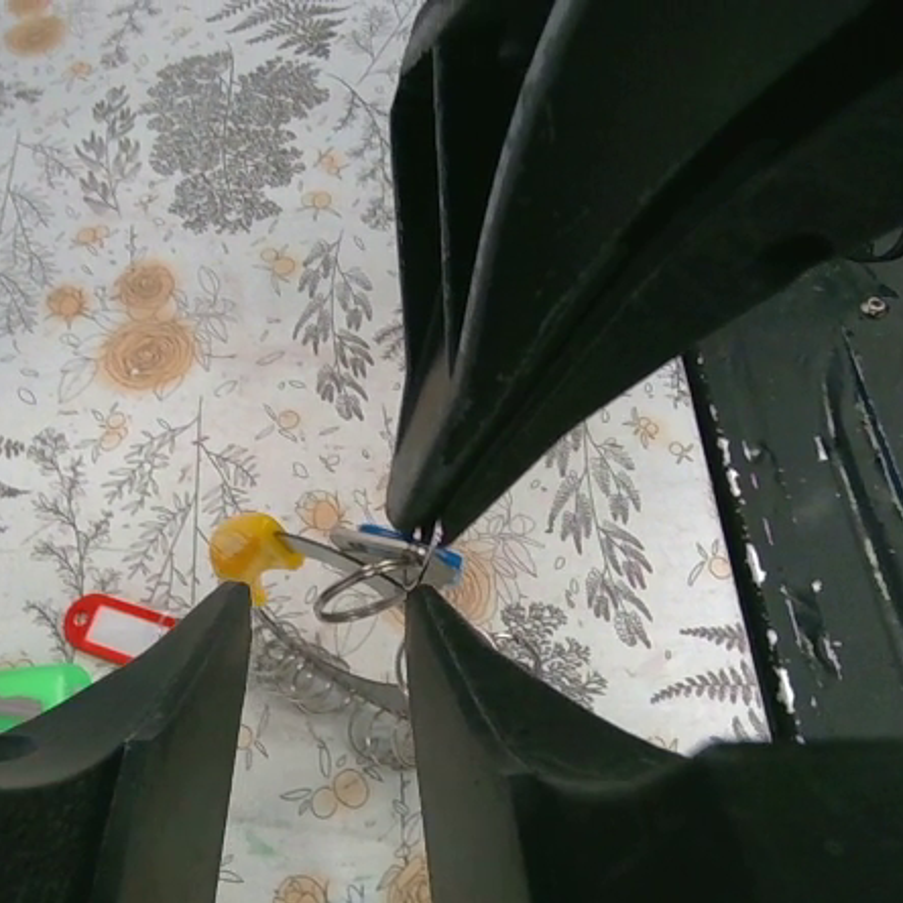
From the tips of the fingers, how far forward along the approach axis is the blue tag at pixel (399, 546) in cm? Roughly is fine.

1 centimetre

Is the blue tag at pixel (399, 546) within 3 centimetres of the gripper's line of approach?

yes

